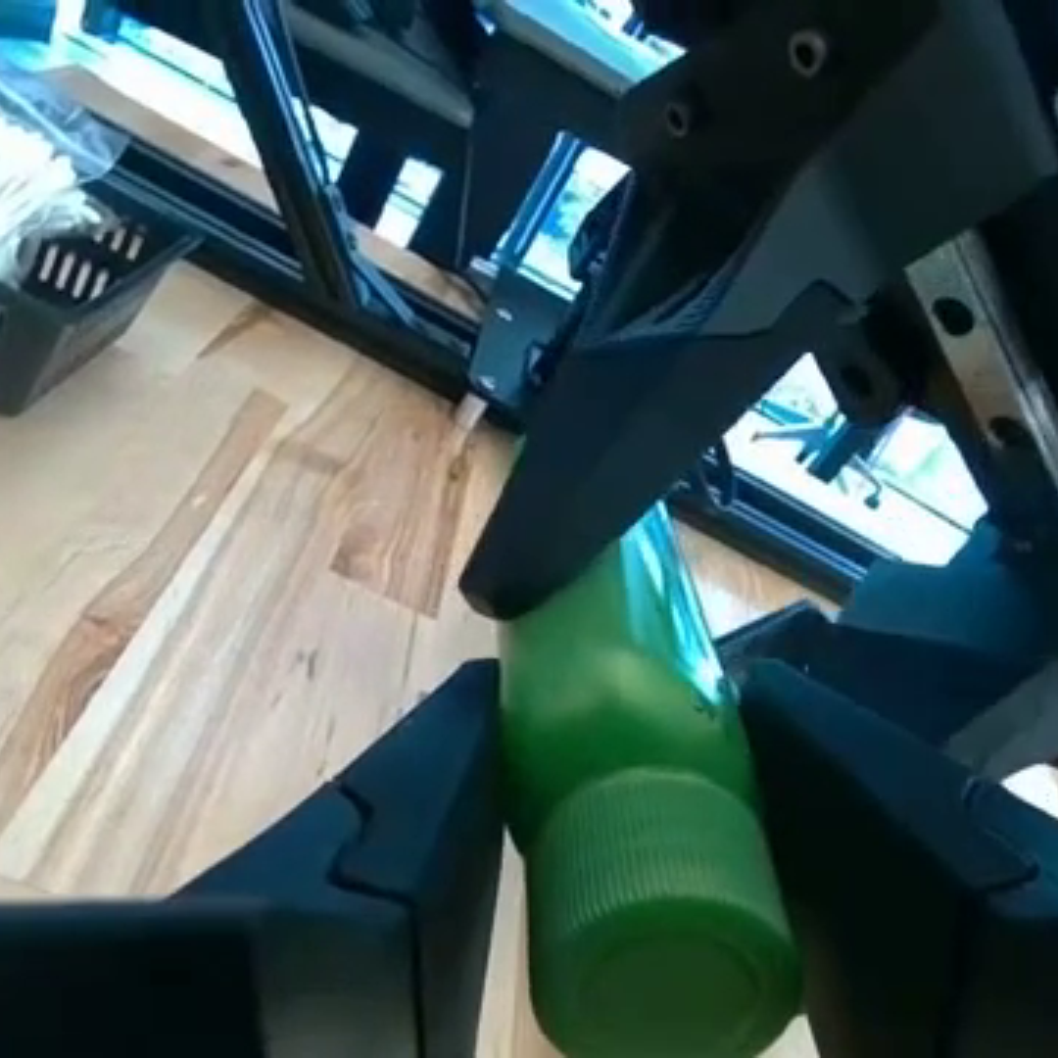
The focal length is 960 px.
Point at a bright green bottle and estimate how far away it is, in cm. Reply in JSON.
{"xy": [665, 968], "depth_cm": 7.3}
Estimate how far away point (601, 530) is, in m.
0.103
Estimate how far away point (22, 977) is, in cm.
3.5
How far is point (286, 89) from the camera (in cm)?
44.3
